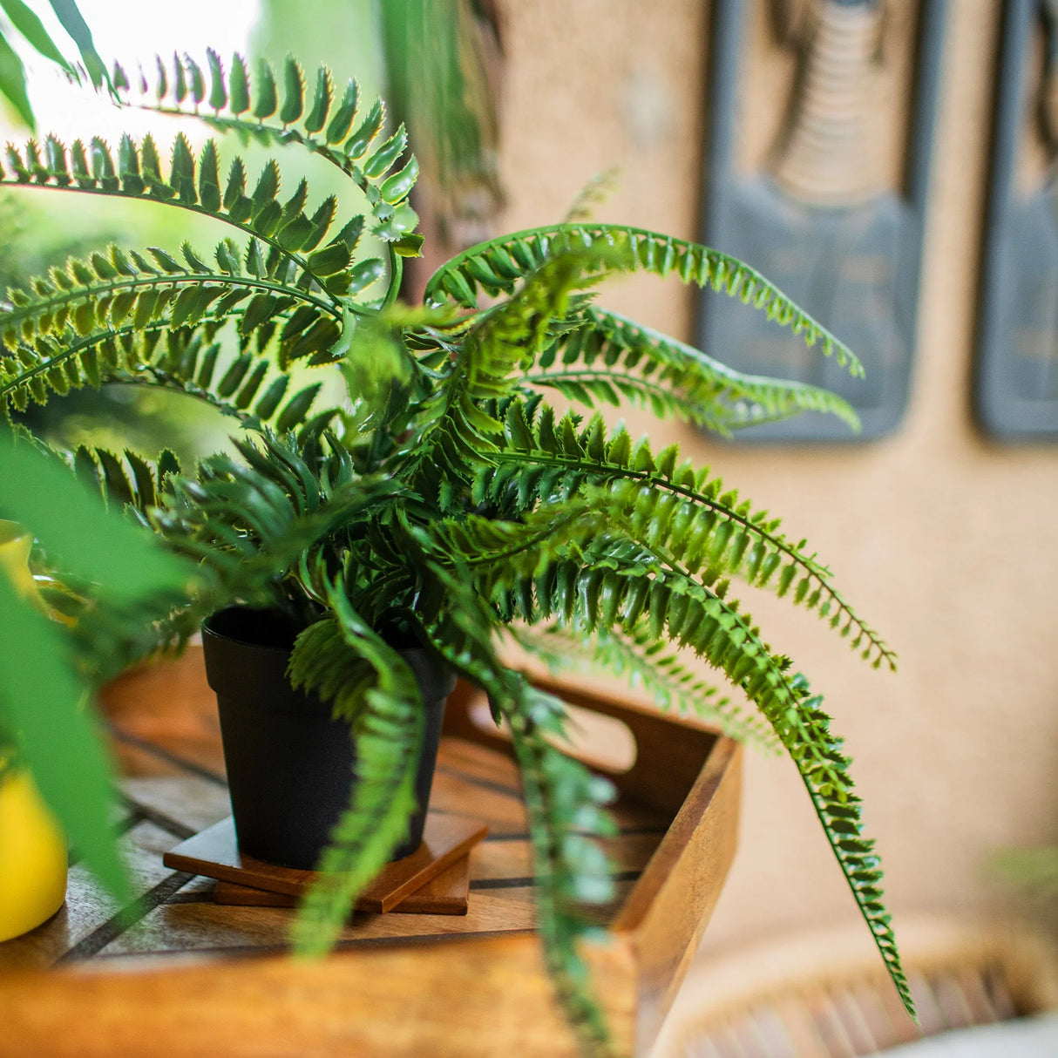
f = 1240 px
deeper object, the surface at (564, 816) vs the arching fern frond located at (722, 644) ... arching fern frond located at (722, 644)
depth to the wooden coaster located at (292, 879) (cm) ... 48.8
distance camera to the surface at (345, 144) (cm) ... 47.1
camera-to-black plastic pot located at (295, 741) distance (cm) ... 48.4
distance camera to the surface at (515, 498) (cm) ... 49.4
